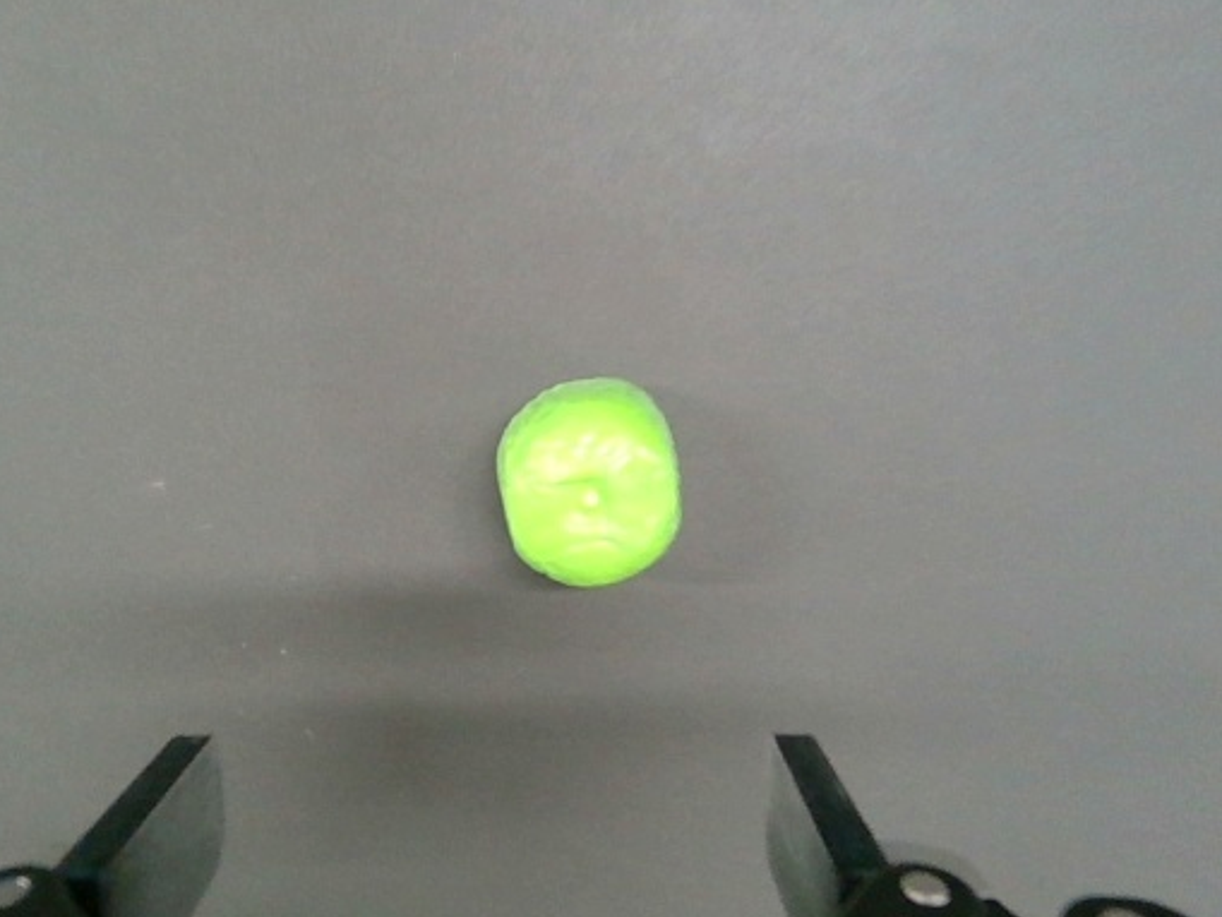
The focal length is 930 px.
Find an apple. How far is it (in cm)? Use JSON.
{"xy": [591, 483], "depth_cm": 30.1}
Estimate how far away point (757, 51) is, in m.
0.351
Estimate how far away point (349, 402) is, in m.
0.374
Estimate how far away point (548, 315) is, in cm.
36.7
